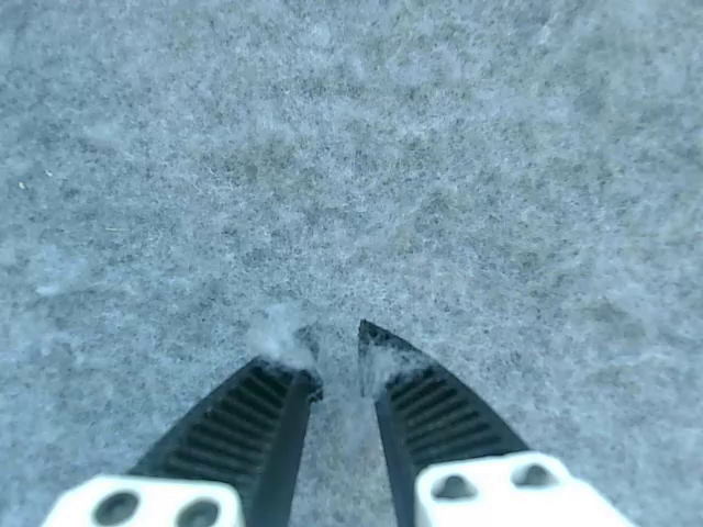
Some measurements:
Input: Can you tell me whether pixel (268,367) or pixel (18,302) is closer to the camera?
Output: Pixel (268,367).
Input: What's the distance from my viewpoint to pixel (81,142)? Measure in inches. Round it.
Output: Close to 6 inches.
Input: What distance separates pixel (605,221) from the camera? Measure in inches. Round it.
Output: Roughly 5 inches.
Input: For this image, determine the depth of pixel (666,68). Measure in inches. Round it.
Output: Approximately 5 inches.
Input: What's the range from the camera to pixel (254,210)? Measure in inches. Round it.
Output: Pixel (254,210) sits about 5 inches away.
